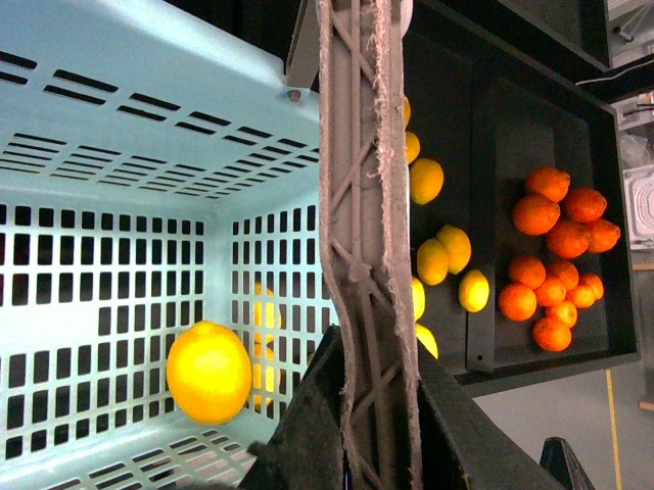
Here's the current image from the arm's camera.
Planning a pinch grasp: is the lemon at column 209, row 371 narrower than the 36 millimetres finger gap? Return a boolean. False
